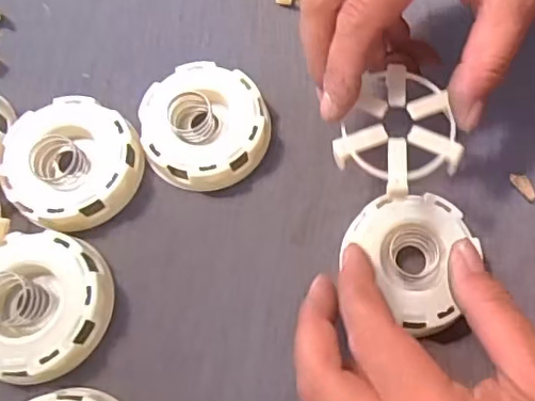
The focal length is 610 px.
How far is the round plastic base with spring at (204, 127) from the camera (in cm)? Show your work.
Edges: (139, 130), (272, 130)
True size ~ 6.9 cm
Size in pixels = 272 - 139 = 133 px
Depth = focal length * true size / size in pixels = 610 * 6.9 / 133 = 31.6 cm
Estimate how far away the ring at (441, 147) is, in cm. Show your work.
Edges: (355, 106), (459, 161)
True size ~ 5.4 cm
Size in pixels = sqrt((459 - 355)**2 + (161 - 106)**2) = 118 px
Depth = focal length * true size / size in pixels = 610 * 5.4 / 118 = 27.9 cm
